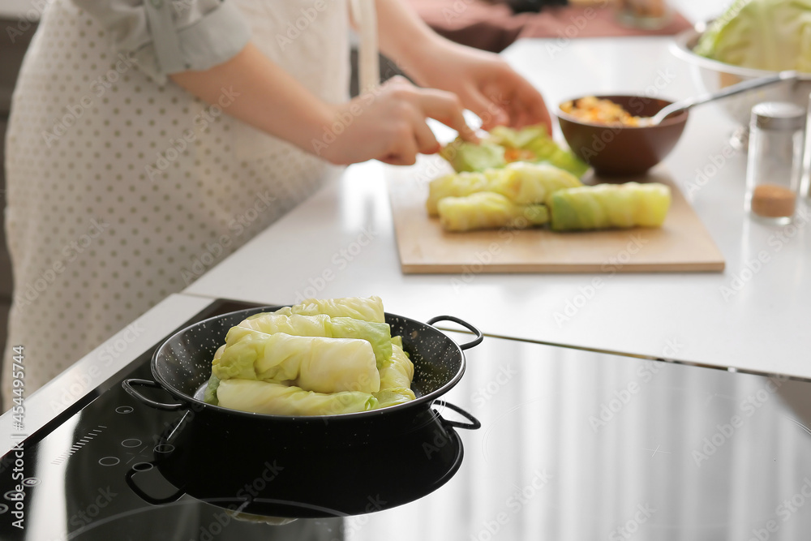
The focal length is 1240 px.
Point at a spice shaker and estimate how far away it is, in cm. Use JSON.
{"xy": [774, 161], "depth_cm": 119.4}
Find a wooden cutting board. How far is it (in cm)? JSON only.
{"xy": [546, 243], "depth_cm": 115.3}
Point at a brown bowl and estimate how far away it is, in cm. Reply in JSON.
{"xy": [624, 138], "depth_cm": 128.1}
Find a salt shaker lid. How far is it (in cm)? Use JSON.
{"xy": [778, 116], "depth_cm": 119.4}
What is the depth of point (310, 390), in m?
0.846
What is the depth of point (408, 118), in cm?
122.0
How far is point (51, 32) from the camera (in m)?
1.254
